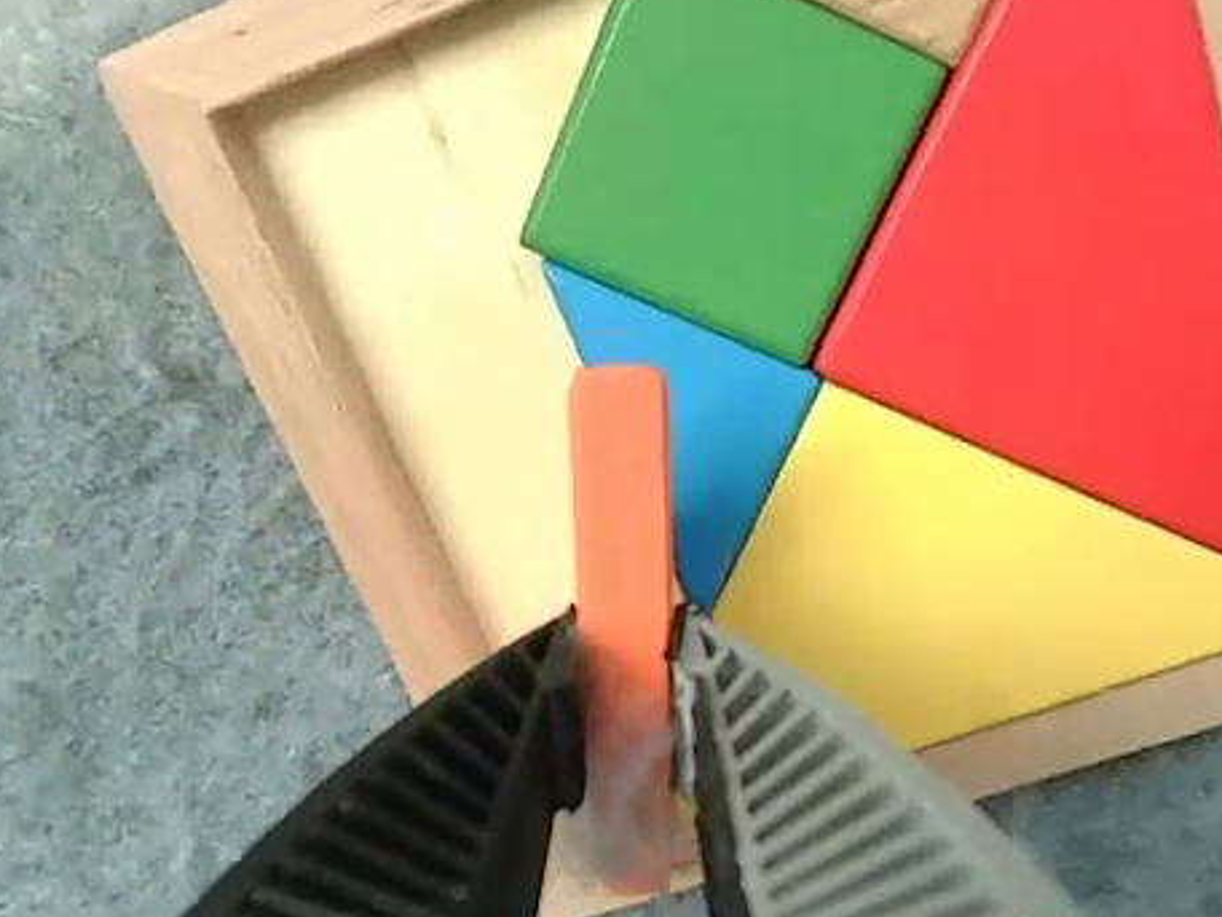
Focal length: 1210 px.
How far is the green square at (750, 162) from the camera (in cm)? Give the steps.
Physical size ≈ 3.4 cm
Edge pixels: (580, 83), (871, 219)
Size in the image = √((871 − 580)² + (219 − 83)²) = 321 px
Depth = focal length × physical size / size in the image = 1210 × 3.4 / 321 = 12.8 cm
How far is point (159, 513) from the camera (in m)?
0.157
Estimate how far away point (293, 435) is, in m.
0.143
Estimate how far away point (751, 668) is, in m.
0.116
